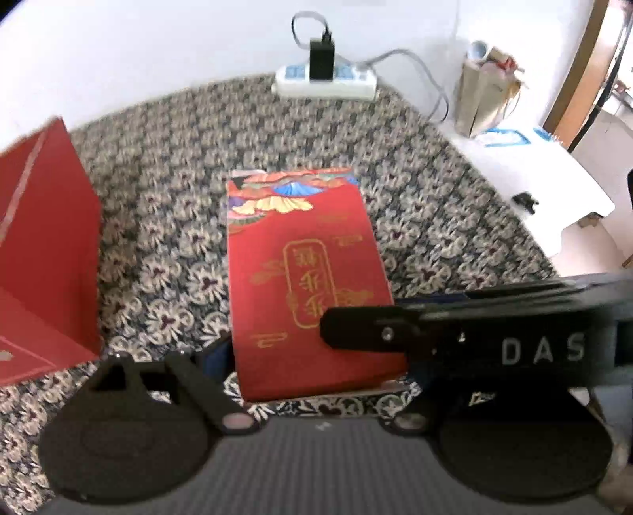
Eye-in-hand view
**Find a paper bag and give the pixel.**
x=482, y=94

**From the camera, how far is point x=467, y=150 in cm?**
63.2 cm

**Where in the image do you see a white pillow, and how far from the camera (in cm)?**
not in frame

**Find the black charger. Give the pixel, then the depth in cm.**
x=322, y=61, 37.2 cm

**Give a pixel on a white low table, and its distance along the optical axis in cm.**
x=535, y=178, 61.6 cm

